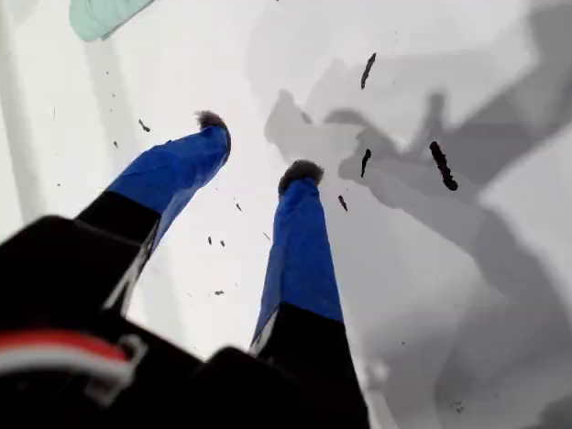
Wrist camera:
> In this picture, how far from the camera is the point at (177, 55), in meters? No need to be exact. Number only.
0.21
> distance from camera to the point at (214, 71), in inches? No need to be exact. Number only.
8
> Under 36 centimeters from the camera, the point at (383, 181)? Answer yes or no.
yes
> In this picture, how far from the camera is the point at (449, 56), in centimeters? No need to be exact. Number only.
13
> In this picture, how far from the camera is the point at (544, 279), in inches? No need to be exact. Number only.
5
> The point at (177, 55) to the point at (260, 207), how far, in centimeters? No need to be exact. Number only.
8
